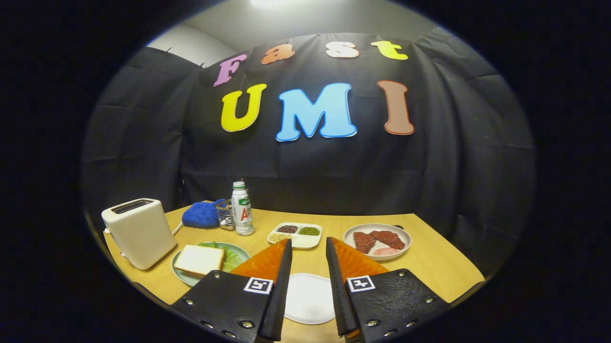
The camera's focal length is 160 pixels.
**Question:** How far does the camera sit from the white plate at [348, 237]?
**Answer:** around 42 centimetres

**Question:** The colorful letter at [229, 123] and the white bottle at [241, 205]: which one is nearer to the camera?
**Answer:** the white bottle

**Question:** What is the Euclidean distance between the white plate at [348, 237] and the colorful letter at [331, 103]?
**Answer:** around 61 centimetres

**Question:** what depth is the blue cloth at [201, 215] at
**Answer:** around 47 centimetres

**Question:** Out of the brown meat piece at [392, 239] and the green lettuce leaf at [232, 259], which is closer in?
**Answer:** the green lettuce leaf

